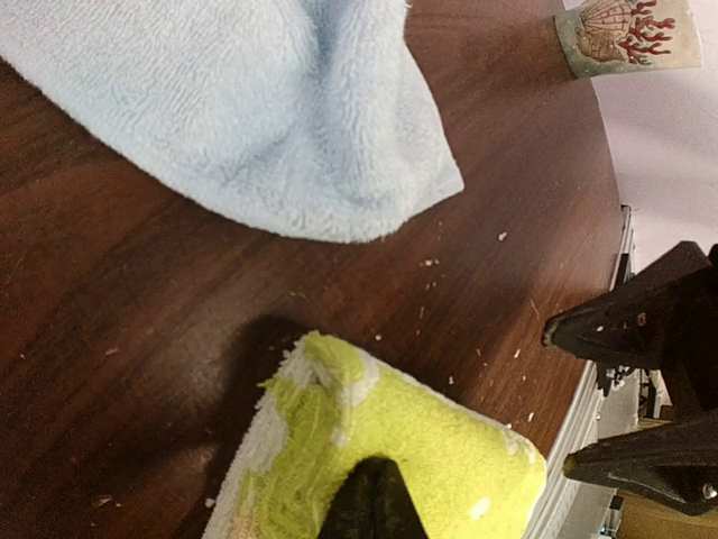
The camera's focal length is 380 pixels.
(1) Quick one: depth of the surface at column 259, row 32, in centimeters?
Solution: 7.5 cm or so.
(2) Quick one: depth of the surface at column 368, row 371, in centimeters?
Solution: 8.3 cm or so.
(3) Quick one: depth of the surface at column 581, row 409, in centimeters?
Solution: 29.9 cm or so.
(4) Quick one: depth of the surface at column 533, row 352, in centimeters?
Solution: 20.8 cm or so.
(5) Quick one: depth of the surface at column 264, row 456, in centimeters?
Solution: 8.2 cm or so.
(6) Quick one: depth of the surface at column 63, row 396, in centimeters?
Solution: 5.8 cm or so.
